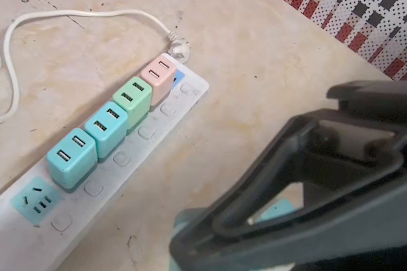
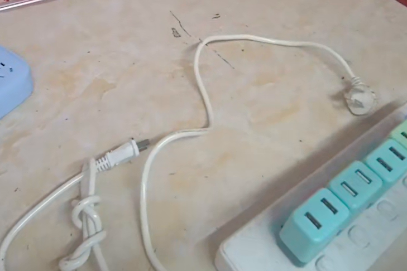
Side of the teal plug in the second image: right.
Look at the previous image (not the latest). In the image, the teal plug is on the left.
